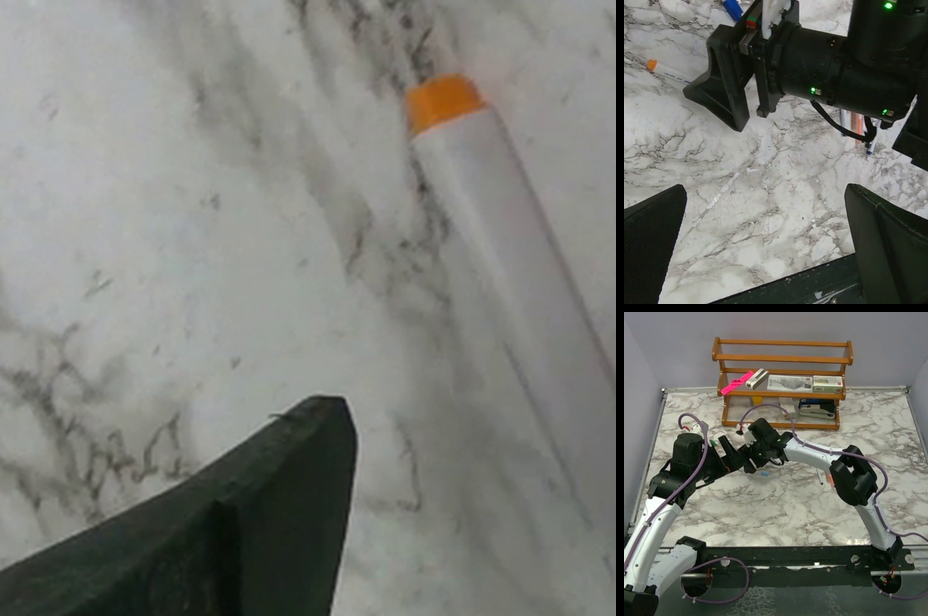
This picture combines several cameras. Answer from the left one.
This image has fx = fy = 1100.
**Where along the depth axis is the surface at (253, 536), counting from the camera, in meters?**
It's 0.111 m away.

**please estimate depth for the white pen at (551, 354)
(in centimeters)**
Its depth is about 16.9 cm.

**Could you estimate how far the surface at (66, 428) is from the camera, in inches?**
Around 8.6 in.

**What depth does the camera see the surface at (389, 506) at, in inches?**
Approximately 7.5 in.

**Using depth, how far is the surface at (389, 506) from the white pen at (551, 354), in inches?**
approx 1.6 in

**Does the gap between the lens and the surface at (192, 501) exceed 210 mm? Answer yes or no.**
No.

